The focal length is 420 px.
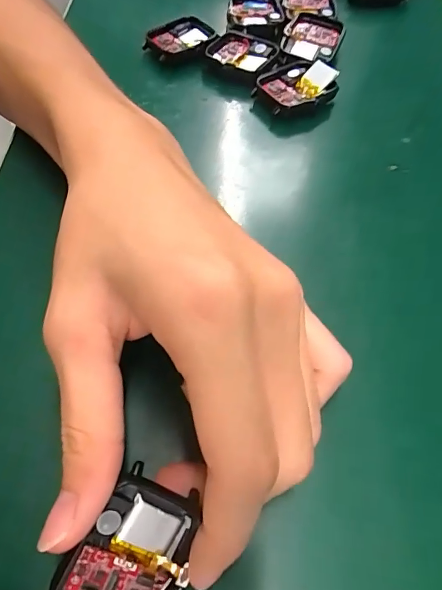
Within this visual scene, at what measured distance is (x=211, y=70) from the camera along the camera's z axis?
277mm

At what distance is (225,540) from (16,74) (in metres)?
0.22

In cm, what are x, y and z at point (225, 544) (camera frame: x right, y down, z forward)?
(0.1, 7.2, 12.0)

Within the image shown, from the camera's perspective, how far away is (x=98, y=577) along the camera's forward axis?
12.1 cm

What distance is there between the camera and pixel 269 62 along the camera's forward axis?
0.27 meters

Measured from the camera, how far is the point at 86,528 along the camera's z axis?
0.11m

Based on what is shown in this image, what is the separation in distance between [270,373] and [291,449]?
0.081ft

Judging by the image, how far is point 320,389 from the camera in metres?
0.16

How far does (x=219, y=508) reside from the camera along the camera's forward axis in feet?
0.37

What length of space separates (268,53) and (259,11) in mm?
53

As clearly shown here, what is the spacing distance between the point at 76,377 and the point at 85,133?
9.9cm

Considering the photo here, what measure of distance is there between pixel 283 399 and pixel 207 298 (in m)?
0.04

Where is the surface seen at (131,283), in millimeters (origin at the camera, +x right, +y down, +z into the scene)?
(-27, -3, 120)

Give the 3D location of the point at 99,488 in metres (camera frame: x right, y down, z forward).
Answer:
(-0.035, 0.056, 0.116)

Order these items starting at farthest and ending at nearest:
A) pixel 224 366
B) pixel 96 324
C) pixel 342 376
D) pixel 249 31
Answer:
pixel 249 31 > pixel 342 376 > pixel 96 324 > pixel 224 366

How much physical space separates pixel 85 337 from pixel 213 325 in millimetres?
47

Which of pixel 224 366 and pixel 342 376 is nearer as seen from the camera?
pixel 224 366

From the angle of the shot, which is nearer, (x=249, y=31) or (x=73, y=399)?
(x=73, y=399)

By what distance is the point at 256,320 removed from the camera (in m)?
0.11

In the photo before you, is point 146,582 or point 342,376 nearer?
point 146,582

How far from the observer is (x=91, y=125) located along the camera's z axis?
0.16 m

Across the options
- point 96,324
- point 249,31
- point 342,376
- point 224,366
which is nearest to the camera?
point 224,366

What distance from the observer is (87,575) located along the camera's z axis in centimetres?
12.0
